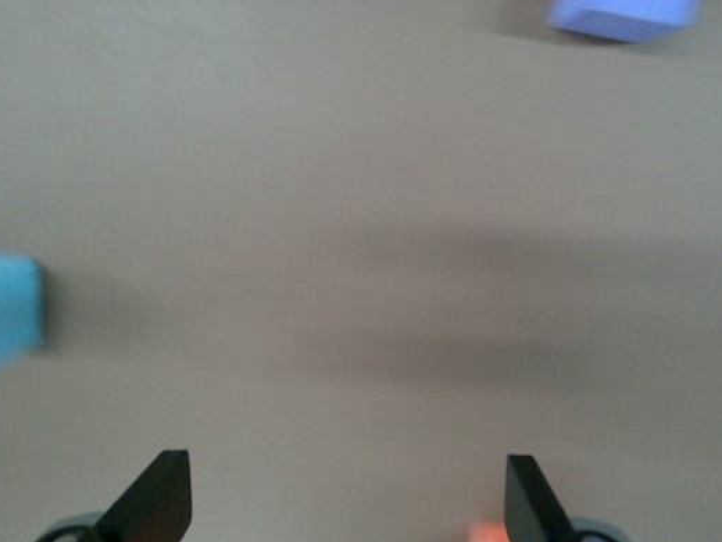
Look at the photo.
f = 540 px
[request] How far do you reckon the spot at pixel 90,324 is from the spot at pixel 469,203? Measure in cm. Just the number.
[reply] 29.3
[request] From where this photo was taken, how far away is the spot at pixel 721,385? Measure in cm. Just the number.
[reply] 40.9
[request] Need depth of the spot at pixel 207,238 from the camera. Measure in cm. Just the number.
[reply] 39.0
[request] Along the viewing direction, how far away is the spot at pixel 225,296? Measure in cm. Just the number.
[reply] 40.1
